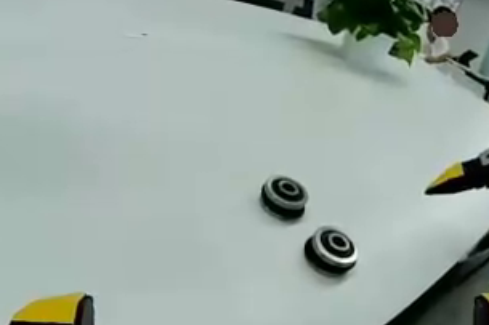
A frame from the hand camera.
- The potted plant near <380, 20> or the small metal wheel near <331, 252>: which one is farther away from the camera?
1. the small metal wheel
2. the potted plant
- 2
